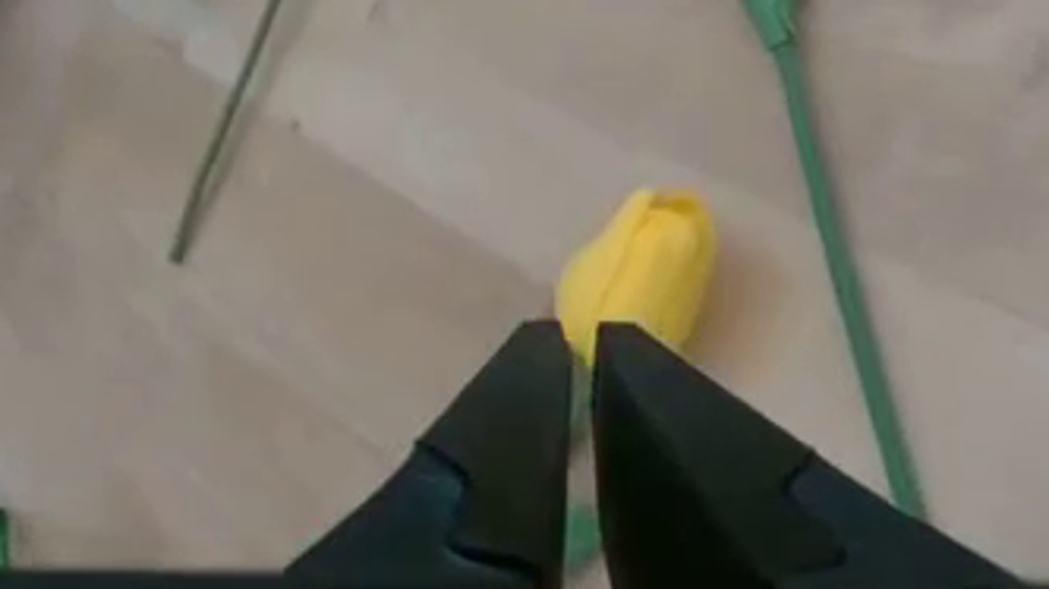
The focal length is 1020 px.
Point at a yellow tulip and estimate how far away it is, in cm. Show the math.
Pixel: (634, 275)
Endpoints: (562, 278), (707, 278)
Size in the image = 707 - 562 = 145 px
True size: about 3.4 cm
Distance from the camera = focal length * true size / size in the image = 1020 * 3.4 / 145 = 23.9 cm
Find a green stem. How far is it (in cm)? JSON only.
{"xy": [858, 329], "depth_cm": 23.1}
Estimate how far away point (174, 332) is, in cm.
37.9
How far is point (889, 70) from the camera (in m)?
0.248
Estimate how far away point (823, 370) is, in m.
0.235
